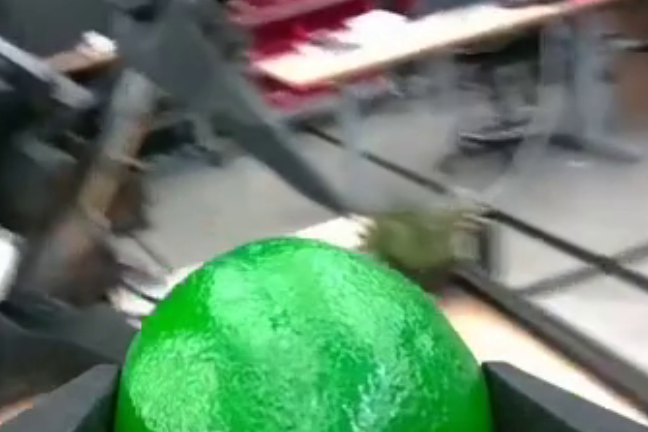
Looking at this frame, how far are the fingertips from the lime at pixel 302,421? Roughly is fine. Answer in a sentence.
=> The lime at pixel 302,421 lies roughly 0.03 meters from the fingertips.
